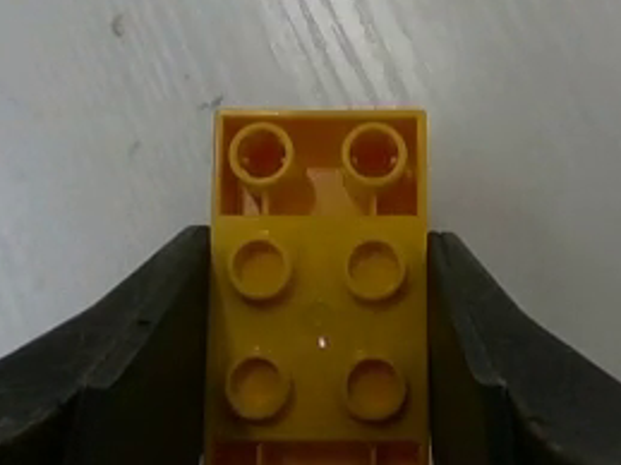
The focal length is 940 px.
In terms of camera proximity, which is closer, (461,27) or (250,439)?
(250,439)

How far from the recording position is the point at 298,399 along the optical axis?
0.133 metres

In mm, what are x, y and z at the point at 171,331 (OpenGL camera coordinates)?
(-16, -11, -111)

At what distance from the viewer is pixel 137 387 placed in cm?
9.5

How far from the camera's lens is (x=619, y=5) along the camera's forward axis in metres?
0.182

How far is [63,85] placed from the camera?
0.194 m

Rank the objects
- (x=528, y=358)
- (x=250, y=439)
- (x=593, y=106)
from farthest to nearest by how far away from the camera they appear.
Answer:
1. (x=593, y=106)
2. (x=250, y=439)
3. (x=528, y=358)

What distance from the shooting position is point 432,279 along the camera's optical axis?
127mm

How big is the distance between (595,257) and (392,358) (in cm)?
6.7

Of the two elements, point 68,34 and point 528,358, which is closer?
point 528,358

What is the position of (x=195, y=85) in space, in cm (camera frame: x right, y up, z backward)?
(-2.3, 3.0, -19.1)

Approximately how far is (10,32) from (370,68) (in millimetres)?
76

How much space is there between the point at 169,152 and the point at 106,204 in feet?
0.054

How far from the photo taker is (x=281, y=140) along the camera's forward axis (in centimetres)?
13.9

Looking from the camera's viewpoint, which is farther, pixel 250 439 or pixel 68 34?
pixel 68 34

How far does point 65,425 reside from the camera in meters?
0.078

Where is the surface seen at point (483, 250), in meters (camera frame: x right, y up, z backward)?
(0.034, -0.003, -0.184)

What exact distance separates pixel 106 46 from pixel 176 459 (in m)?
0.104

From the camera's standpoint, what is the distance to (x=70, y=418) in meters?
0.080

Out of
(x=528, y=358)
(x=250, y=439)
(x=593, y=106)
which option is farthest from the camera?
(x=593, y=106)

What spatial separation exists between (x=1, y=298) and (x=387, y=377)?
96 mm

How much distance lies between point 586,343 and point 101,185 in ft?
0.330

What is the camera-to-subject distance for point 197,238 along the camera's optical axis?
0.459 ft
